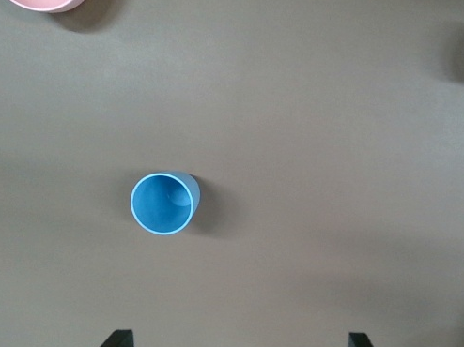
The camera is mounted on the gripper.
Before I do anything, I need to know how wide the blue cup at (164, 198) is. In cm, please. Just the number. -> 8.3
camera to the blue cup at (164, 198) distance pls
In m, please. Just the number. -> 0.534
